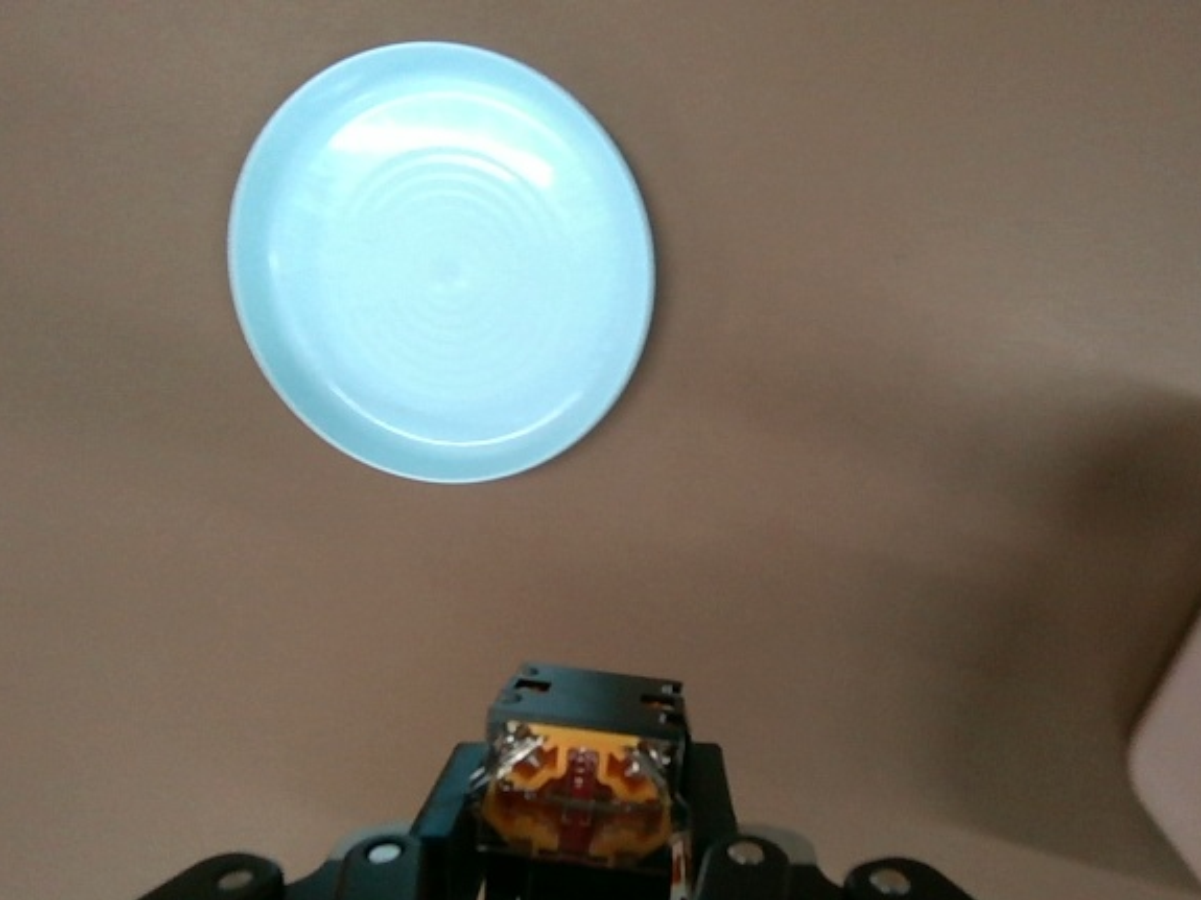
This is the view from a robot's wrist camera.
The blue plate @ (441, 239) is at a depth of 35 centimeters.
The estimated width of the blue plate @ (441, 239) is 18 centimeters.
